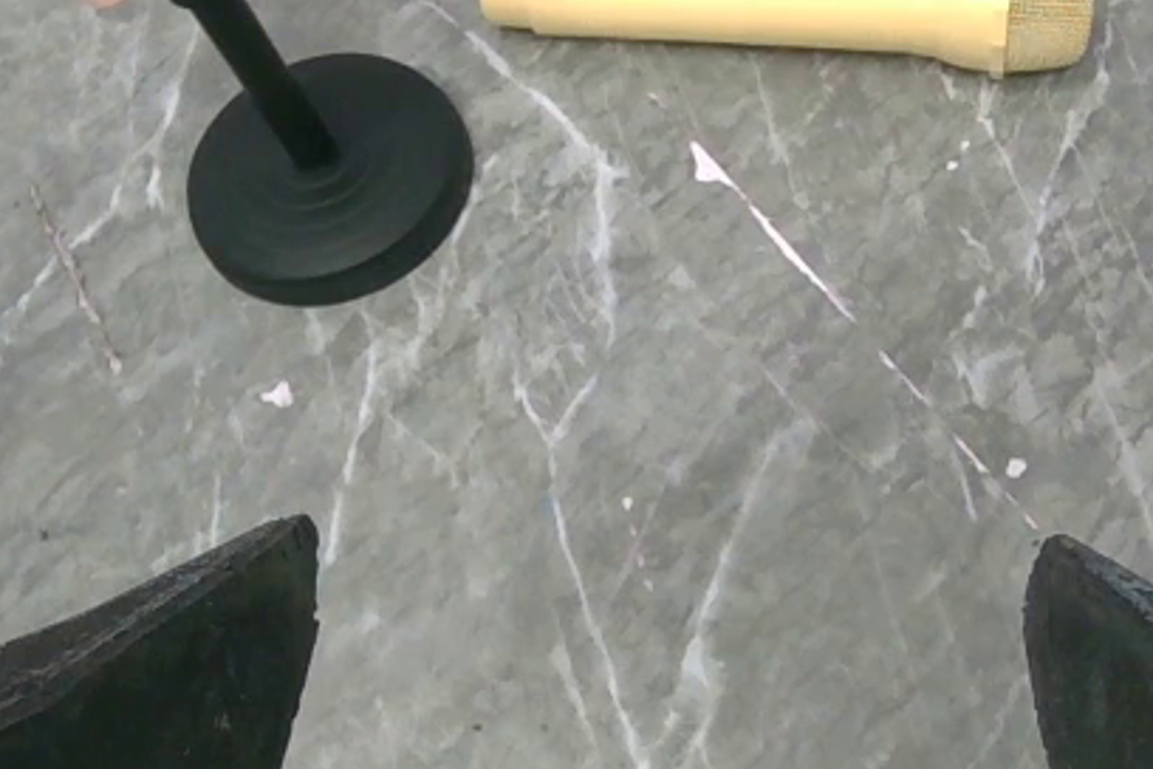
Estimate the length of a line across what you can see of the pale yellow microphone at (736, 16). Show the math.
Real span ≈ 22.4 cm
Edges: (507, 25), (1092, 3)
Span in pixels = √((1092 − 507)² + (25 − 3)²) = 585 px
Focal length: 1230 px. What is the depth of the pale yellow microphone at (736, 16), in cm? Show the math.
Distance from the camera = focal length × real span / span in pixels = 1230 × 22.4 / 585 = 47.1 cm
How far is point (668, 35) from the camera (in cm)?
47.7
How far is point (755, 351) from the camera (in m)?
0.427
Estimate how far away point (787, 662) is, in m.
0.380
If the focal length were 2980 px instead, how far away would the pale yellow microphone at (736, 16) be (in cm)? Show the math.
Distance from the camera = focal length × real span / span in pixels = 2980 × 22.4 / 585 = 114.1 cm
